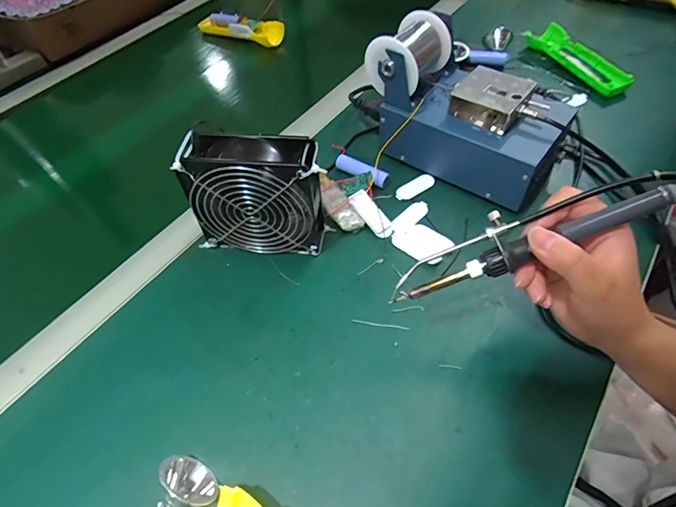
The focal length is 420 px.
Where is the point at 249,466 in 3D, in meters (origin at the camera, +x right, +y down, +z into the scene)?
(-0.068, 0.164, 0.324)

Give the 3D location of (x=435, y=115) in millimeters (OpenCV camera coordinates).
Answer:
(105, -148, 453)

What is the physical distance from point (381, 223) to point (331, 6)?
818mm

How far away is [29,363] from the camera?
37.9 cm

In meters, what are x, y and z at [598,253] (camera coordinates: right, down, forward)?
(0.174, 0.000, 0.284)

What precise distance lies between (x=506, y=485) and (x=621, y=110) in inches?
19.41

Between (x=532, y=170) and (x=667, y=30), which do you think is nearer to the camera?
(x=532, y=170)

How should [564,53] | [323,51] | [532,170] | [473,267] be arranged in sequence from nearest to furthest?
[473,267]
[532,170]
[564,53]
[323,51]

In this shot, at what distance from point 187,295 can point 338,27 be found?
881 mm

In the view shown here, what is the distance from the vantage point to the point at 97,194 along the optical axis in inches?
35.25

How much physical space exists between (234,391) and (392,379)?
135 millimetres

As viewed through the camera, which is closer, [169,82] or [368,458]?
[368,458]

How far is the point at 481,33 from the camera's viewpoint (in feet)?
2.965

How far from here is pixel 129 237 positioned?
939mm

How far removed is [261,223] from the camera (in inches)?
15.87

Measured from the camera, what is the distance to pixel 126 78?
125.2 centimetres

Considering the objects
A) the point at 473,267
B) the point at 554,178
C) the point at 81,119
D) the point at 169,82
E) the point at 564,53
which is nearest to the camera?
the point at 473,267

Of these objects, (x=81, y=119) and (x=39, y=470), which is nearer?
(x=39, y=470)

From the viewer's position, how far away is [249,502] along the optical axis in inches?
11.24

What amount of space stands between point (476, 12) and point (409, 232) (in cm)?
66.2

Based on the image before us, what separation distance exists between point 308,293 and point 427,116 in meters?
0.228

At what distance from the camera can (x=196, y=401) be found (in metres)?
0.360

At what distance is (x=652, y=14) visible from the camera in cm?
65.2
